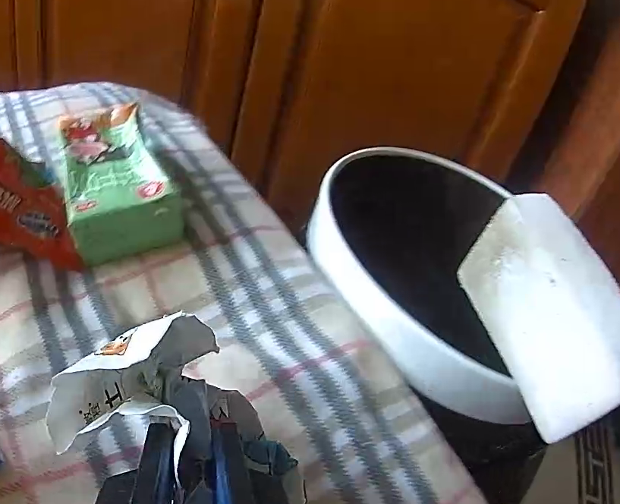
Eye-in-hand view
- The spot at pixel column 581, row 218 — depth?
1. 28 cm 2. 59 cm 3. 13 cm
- 2.
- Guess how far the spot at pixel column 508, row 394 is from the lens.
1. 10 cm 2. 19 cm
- 2.
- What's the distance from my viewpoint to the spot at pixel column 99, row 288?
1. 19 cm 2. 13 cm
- 1.
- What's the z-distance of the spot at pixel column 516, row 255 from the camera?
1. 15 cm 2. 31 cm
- 1.
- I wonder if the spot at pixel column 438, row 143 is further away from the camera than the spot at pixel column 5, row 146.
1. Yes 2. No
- 1.
